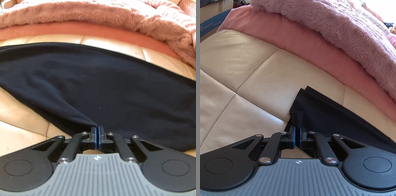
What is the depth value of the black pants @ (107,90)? about 20.7 cm
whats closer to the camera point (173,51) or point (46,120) point (46,120)
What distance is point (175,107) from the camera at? about 20.1 cm
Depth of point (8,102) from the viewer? about 17.8 cm
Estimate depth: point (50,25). about 35.4 cm
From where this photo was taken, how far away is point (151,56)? about 31.0 cm
